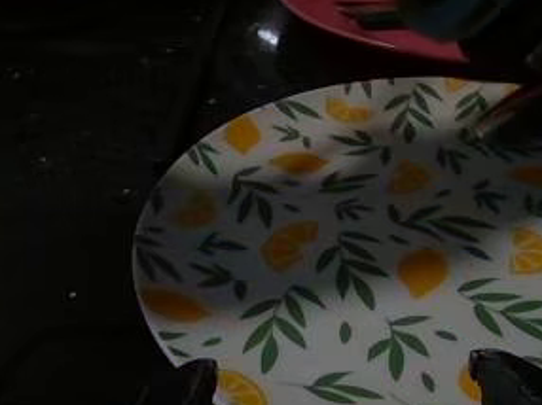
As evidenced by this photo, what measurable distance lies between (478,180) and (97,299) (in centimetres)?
13.5

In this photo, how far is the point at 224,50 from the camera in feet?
1.19

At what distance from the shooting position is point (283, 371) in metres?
0.20

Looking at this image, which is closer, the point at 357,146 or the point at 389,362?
the point at 389,362

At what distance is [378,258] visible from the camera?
0.775ft

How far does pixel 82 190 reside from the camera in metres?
0.28

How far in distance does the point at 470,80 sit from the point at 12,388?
21.8cm

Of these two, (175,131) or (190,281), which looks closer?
(190,281)

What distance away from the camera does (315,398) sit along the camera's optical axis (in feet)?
0.62

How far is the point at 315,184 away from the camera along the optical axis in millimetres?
269

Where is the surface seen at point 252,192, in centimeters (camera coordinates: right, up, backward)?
(-0.6, 0.4, -26.5)

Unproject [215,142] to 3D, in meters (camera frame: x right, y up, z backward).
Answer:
(-0.020, 0.022, -0.284)

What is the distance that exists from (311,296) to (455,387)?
5.1 cm

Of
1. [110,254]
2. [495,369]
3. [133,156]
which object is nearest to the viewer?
[495,369]

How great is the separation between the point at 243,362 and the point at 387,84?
156 mm

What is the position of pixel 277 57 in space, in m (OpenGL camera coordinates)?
(0.003, 0.066, -0.354)

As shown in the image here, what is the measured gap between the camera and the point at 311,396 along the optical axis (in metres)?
0.19

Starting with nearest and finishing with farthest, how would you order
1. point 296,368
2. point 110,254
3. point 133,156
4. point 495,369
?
point 495,369
point 296,368
point 110,254
point 133,156

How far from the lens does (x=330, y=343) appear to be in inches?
8.10

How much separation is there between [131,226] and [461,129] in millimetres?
128

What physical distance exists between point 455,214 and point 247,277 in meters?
0.07

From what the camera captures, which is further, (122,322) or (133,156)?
(133,156)

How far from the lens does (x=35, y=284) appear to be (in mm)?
237
